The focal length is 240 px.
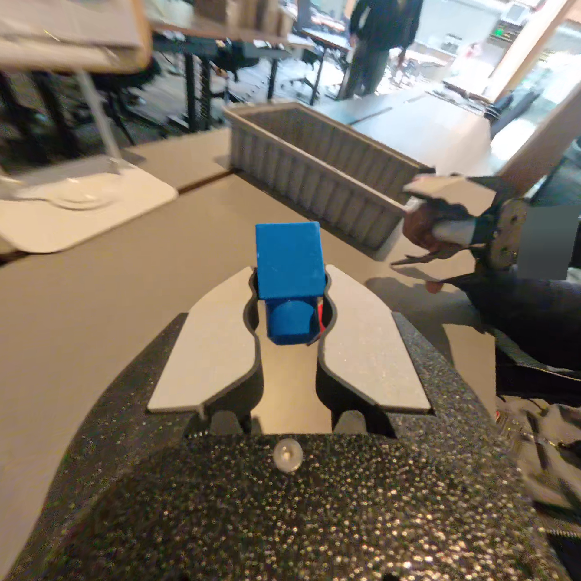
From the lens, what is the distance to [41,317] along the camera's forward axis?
9.96 inches

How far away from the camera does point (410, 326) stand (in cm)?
8.7

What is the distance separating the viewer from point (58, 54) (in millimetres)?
292

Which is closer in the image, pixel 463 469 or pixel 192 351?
pixel 463 469

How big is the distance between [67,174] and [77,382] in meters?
0.358

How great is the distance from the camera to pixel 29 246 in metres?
0.296

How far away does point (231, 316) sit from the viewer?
0.296 feet

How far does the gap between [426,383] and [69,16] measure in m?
0.512

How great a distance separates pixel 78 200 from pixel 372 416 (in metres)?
0.468

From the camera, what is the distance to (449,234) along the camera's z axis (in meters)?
0.273

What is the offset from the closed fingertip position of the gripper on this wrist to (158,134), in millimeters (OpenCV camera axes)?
(-1137, -1329, 1953)

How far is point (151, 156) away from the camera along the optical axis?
0.493m

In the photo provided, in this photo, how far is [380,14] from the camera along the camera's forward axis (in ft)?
7.954

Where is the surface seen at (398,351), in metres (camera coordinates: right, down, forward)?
(0.034, 0.019, 0.077)

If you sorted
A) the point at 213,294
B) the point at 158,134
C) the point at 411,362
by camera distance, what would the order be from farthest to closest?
the point at 158,134 → the point at 213,294 → the point at 411,362

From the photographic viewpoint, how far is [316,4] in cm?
493.9

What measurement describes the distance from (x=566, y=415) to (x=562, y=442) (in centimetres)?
4.0

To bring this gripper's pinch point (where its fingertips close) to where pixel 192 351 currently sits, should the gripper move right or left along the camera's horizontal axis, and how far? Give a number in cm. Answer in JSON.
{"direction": "left", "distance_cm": 3.0}

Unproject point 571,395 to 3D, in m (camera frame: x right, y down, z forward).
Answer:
(0.386, 0.144, 0.335)

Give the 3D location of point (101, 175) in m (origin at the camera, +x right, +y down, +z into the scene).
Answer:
(-0.314, -0.191, 0.405)

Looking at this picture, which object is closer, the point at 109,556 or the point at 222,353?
the point at 109,556

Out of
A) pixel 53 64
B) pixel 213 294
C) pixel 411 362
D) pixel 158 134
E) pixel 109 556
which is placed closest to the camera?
pixel 109 556

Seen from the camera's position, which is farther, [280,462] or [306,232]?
[306,232]

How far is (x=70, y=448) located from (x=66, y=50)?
18.23 inches

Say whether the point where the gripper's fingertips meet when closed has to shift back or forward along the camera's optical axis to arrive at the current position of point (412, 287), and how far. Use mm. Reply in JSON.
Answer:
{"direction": "forward", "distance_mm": 292}

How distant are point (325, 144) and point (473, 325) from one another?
21.67 inches

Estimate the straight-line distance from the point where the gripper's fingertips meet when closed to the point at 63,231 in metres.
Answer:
0.357
